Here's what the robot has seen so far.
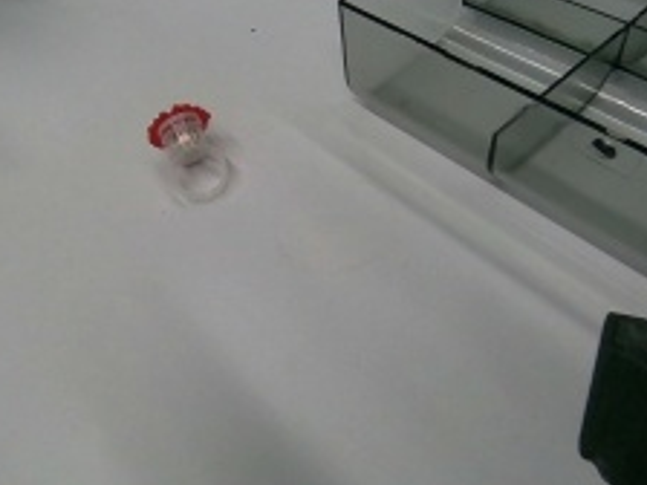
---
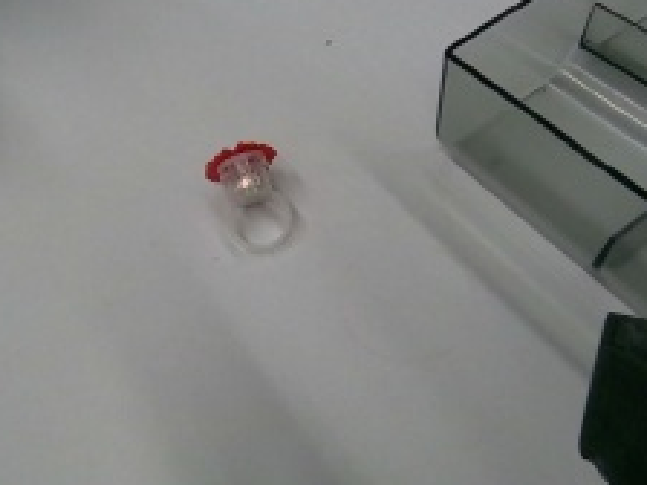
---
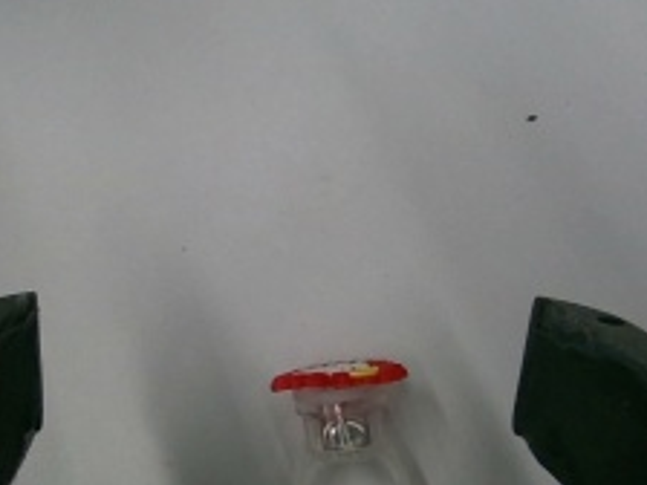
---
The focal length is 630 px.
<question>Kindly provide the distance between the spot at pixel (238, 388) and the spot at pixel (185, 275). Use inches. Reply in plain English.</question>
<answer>Around 1.1 inches.</answer>
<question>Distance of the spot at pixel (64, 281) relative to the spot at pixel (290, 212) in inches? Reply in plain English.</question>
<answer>Straight line: 2.1 inches.</answer>
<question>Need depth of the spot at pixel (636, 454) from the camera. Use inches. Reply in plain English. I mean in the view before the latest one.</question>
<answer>About 3.4 inches.</answer>
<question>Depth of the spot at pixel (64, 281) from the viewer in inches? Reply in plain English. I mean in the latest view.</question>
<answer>Roughly 5.5 inches from the viewpoint.</answer>
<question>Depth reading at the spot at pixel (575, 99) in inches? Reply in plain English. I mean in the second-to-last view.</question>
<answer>It's about 8.8 inches away.</answer>
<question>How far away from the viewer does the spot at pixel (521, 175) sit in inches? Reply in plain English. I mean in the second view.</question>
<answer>About 7.3 inches.</answer>
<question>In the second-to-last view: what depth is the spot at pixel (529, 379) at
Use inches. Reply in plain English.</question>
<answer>It's roughly 6.9 inches from the lens.</answer>
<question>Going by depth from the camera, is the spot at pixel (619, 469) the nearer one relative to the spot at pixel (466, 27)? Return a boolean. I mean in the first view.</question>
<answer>true</answer>
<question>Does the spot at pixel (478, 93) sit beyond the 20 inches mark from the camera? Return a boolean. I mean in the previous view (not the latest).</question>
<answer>false</answer>
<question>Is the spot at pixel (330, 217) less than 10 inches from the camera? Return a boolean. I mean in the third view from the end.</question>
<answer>true</answer>
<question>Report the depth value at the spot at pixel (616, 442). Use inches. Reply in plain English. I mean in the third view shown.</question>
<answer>Depth: 3.1 inches.</answer>
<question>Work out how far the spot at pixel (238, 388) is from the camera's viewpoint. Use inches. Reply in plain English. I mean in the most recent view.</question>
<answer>It's roughly 5.0 inches from the lens.</answer>
